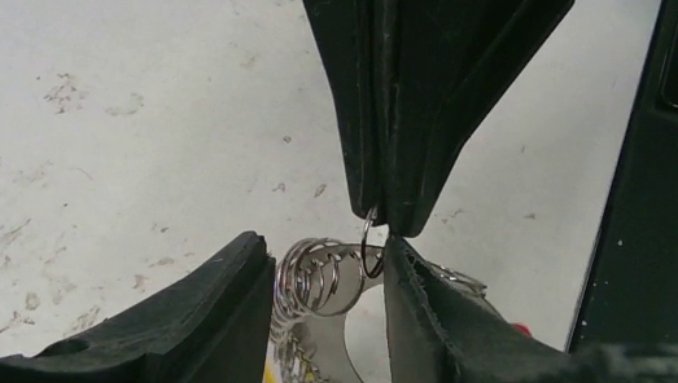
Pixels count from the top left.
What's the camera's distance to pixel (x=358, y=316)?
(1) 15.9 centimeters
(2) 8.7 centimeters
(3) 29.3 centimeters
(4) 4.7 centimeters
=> 3
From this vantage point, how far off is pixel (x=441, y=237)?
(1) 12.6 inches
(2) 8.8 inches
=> 1
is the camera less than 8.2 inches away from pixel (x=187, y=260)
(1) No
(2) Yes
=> 1
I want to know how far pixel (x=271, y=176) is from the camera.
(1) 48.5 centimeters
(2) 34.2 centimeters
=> 2
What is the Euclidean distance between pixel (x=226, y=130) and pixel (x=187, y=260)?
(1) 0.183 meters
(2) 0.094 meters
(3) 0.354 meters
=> 2
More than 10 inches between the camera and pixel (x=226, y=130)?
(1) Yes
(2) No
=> 1
